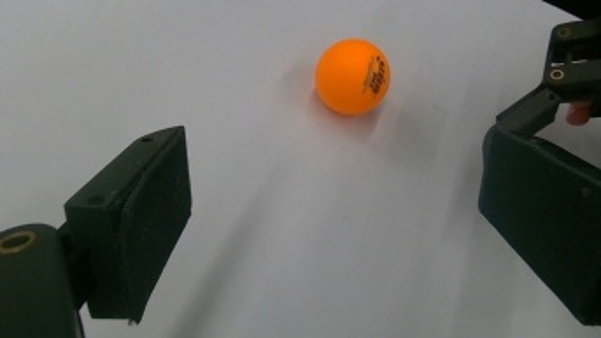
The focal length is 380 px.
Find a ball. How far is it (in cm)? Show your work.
Location: (354, 76)
Opposite edges: (352, 39), (352, 116)
Size in the image = 116 - 39 = 77 px
True size ≈ 3.9 cm
Distance from the camera = focal length * true size / size in the image = 380 * 3.9 / 77 = 19.2 cm
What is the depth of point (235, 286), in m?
0.157
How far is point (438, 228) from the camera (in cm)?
19.3
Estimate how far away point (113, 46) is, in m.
0.205
